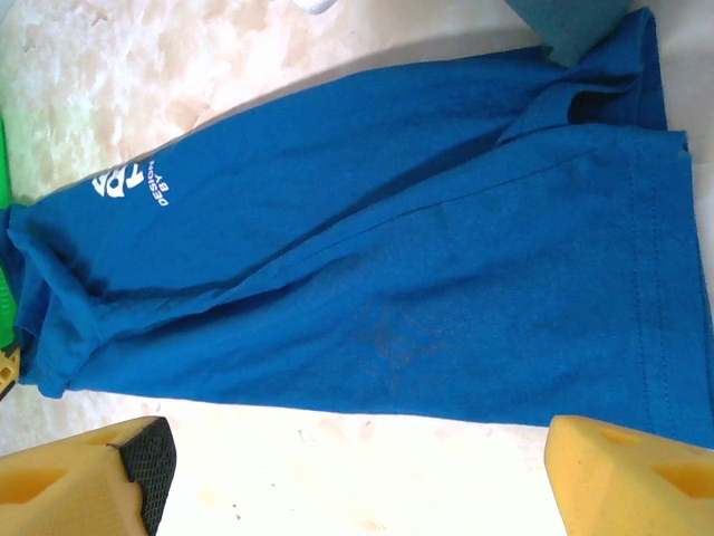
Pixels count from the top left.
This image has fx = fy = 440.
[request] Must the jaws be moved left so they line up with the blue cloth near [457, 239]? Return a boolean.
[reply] False
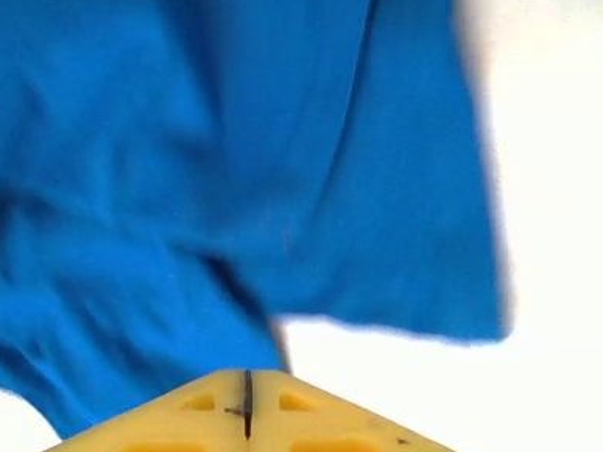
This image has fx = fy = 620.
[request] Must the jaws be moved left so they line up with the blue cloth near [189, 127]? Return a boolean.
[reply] True
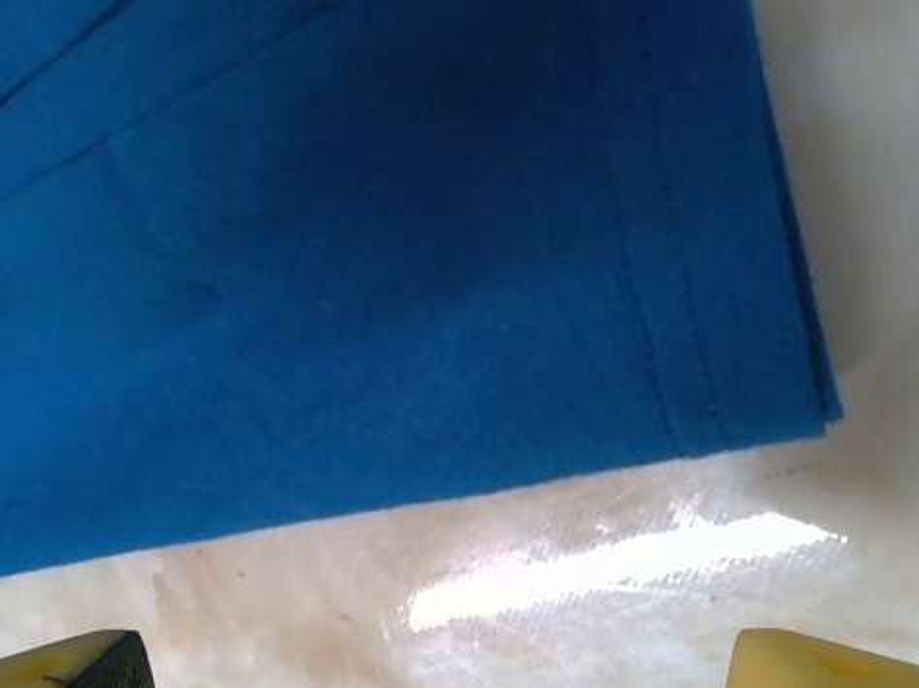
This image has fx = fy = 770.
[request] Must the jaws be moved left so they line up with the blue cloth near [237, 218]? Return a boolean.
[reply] True
